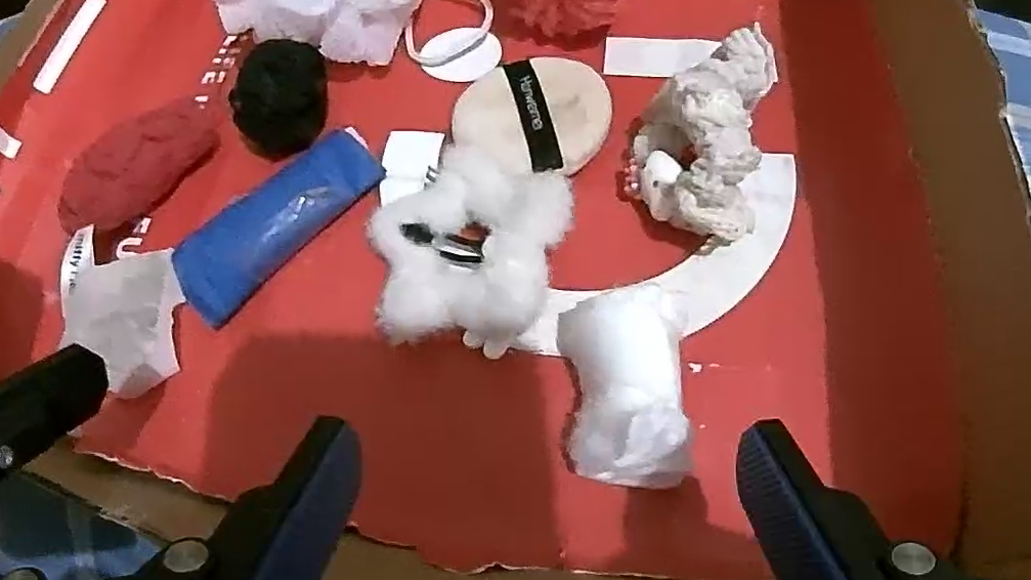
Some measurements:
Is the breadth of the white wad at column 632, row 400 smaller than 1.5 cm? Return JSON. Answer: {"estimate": false}
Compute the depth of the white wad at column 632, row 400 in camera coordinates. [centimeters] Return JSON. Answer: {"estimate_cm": 14.5}
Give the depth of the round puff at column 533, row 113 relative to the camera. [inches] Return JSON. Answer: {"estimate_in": 7.9}
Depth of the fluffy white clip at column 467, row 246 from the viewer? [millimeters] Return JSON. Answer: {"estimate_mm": 181}
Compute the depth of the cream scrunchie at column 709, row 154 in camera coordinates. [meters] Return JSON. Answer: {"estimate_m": 0.161}
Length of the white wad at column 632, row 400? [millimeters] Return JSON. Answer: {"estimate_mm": 49}
